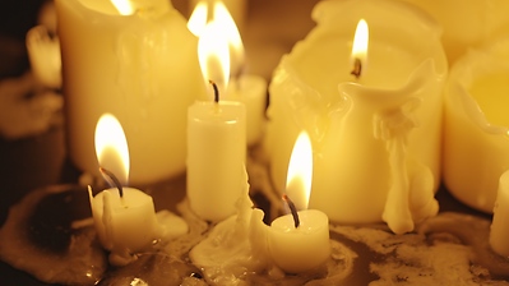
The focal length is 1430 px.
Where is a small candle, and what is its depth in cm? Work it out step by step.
Position in the image: (214, 137)
Endpoints: (212, 22), (214, 221)
Size in pixels = sqrt((214 - 212)^2 + (221 - 22)^2) = 199 px
Real size ≈ 7.6 cm
Depth = focal length * real size / size in pixels = 1430 * 7.6 / 199 = 54.6 cm
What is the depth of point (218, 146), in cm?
53.9
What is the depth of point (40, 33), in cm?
66.6
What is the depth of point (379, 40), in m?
0.571
